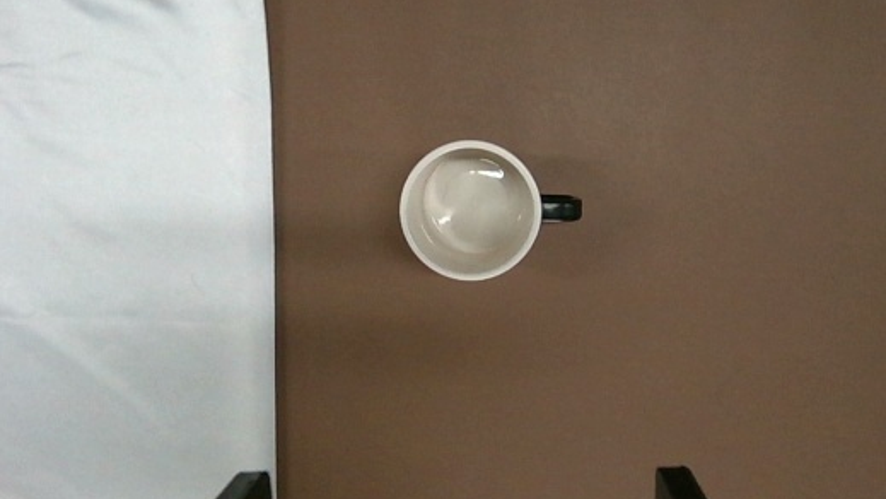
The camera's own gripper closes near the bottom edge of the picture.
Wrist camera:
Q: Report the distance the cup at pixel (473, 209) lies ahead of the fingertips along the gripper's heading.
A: That'd be 0.369 m.
